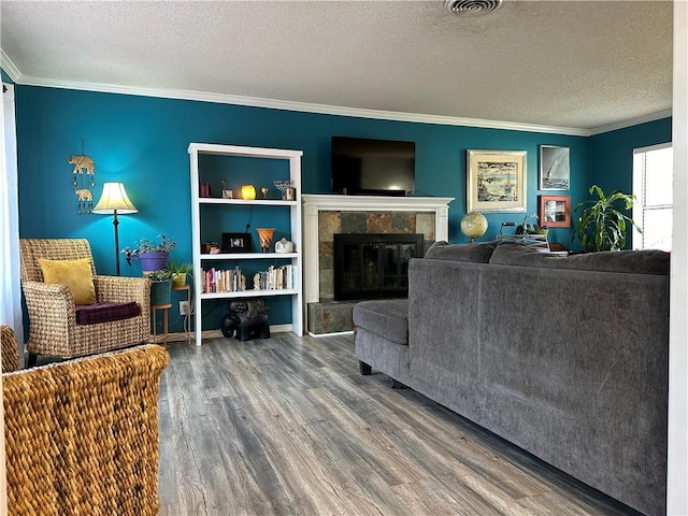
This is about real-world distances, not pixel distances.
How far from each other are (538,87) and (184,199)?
3724 mm

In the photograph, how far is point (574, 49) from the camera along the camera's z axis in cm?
375

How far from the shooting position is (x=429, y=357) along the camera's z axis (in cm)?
264

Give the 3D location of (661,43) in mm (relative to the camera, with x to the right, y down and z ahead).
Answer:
(2459, -1660, 3648)

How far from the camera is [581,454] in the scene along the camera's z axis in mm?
1772

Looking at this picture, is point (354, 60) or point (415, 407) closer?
point (415, 407)

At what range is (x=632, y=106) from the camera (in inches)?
216

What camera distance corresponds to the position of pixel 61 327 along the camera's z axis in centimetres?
354

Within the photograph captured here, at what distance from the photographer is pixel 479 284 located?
2.26 metres

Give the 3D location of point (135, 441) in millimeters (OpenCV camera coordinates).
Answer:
(-500, 440, 1133)

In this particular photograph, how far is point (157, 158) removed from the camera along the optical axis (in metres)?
4.65

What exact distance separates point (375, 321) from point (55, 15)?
2.87 metres

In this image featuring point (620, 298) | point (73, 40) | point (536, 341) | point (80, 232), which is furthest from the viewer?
point (80, 232)

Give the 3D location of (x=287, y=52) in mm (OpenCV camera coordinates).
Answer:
(-439, -1603, 3670)

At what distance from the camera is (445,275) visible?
98.4 inches

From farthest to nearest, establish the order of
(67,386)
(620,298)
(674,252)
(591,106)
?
(591,106) > (620,298) > (674,252) > (67,386)

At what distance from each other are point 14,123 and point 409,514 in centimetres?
409

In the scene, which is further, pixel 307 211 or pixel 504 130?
pixel 504 130

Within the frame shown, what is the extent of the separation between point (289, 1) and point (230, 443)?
254 centimetres

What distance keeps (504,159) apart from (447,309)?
4.40m

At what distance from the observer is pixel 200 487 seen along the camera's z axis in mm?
1903

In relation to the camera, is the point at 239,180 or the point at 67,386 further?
the point at 239,180

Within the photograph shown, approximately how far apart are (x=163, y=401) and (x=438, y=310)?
1765mm
